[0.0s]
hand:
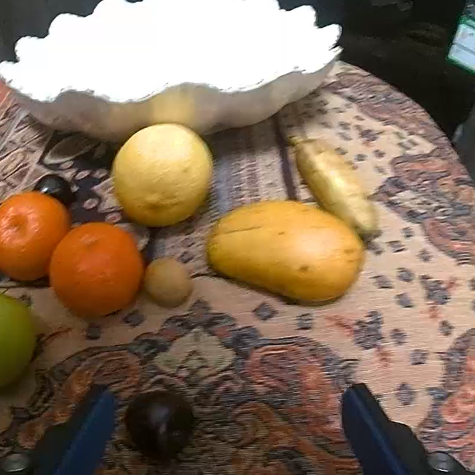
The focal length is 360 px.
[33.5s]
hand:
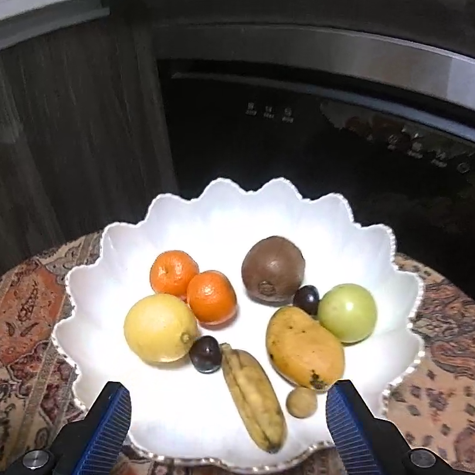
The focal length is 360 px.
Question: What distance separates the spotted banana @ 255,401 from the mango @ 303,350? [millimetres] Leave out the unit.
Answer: 52

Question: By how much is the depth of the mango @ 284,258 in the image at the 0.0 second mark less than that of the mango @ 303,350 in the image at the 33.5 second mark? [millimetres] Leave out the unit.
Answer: 95

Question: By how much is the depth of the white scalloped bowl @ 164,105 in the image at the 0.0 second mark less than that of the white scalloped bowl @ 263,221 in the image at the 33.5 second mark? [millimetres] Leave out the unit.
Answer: 186

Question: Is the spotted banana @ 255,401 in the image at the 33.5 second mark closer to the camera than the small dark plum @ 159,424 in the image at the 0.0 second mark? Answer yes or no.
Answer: no

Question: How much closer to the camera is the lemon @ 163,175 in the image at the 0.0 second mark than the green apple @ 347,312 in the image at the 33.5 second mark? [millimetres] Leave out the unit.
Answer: 98

